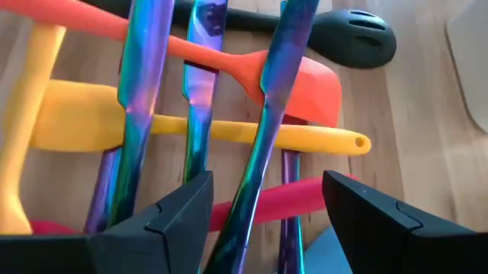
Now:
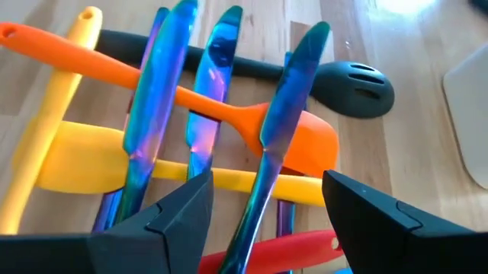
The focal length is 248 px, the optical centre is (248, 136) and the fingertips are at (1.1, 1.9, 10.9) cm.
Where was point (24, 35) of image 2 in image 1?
out of view
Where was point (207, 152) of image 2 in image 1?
[207, 105]
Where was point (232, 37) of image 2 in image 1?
out of view
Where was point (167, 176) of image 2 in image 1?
[166, 130]
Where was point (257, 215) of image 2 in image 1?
[260, 173]
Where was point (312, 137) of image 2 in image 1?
[314, 83]
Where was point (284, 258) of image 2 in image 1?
[289, 205]
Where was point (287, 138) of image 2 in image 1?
[287, 88]
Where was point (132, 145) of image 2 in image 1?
[127, 98]
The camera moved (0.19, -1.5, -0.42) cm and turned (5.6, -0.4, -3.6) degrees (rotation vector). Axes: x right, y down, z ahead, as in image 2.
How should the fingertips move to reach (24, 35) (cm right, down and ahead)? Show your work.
In image 1: out of view, so can't triangulate
Depth ≈ 12.8 cm
Right of the camera ≈ -11.7 cm
Down from the camera ≈ -5.3 cm
Offset = (right, down, depth) − fingertips = (-11.7, -5.3, 12.8) − (1.1, 1.9, 10.9) = (-12.8, -7.2, 1.9) cm
Would closing now pinch that exact spot? no
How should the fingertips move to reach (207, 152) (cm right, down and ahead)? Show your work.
In image 1: (207, 105)
Lens distortion: small
Without the rotation = (207, 105) rotated by (-5.6, 0.4, 3.6) degrees = (210, 127)
Parallax in y = 127 − 152 = -25 px
Pixels from centre = 127 − 136 = -9 px
Depth = (focal length × move down − pixels from centre × move ahead) / parallax = (248 × (-1.5) − (-9) × (-0.42)) / (-25) = (-372 − 3.78) / (-25) = -375.78 / (-25) = 15.0 cm
Right of the camera = (x − centre x) × depth / focal length = (207 − 248) × 15.0 / 248 = -2.5 cm
Down from the camera = (y − centre y) × depth / focal length = (152 − 136) × 15.0 / 248 = 1.0 cm
Offset = (right, down, depth) − fingertips = (-2.5, 1.0, 15.0) − (1.1, 1.9, 10.9) = (-3.6, -0.9, 4.1) cm
Would closing now pinch that exact spot? no
